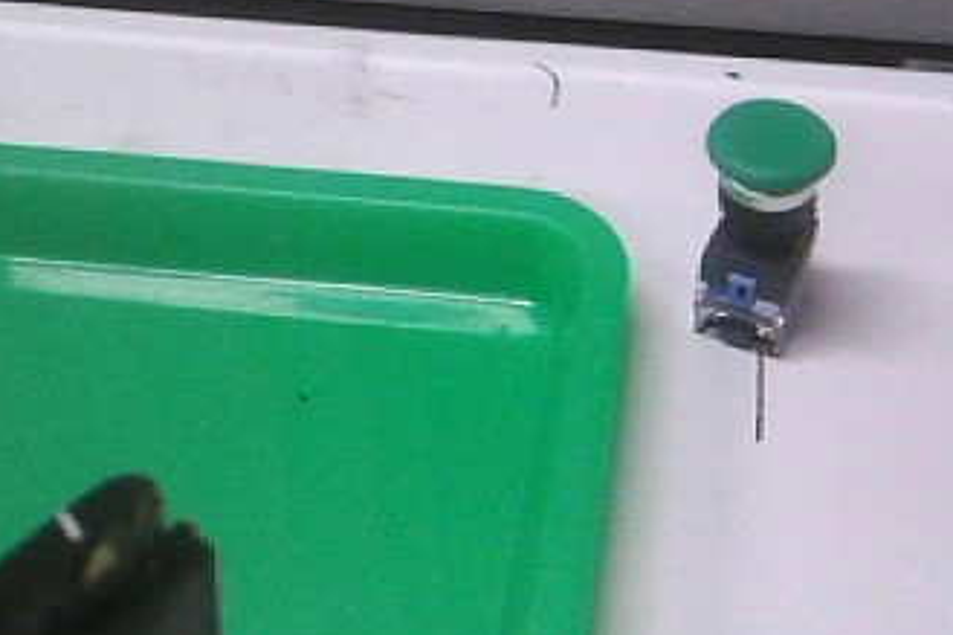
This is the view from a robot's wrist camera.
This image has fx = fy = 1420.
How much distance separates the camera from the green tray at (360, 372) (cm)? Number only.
43
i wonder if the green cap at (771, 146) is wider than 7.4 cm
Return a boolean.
false
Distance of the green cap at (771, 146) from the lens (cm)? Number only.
41
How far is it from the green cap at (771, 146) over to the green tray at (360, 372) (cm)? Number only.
14
